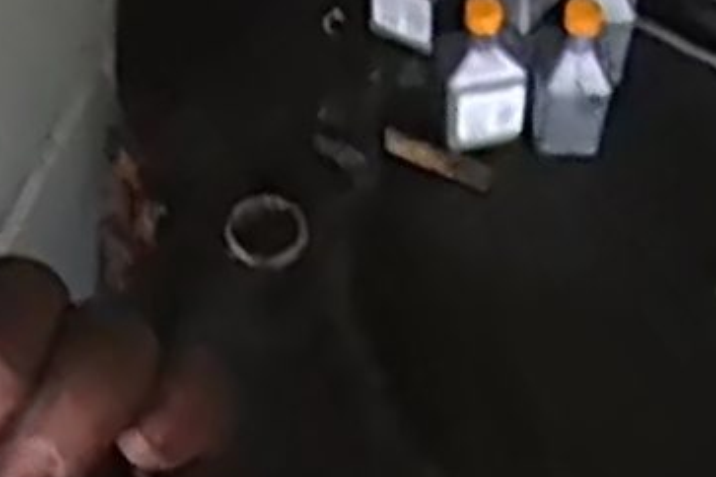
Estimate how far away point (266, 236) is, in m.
1.667
